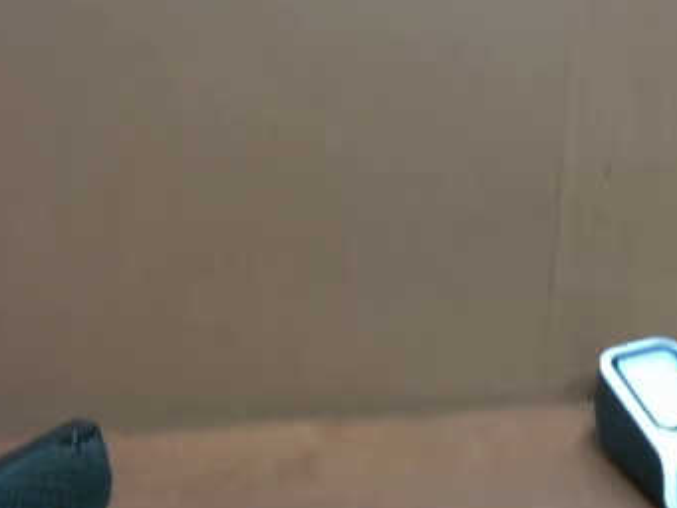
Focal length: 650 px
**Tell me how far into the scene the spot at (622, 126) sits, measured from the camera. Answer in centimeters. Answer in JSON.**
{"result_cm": 55}

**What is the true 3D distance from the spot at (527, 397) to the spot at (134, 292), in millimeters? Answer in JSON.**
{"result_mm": 405}

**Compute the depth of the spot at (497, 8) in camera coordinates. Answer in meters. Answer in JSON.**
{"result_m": 0.52}

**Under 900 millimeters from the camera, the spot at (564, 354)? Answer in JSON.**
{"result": true}

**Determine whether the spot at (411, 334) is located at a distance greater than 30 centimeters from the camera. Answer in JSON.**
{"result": true}

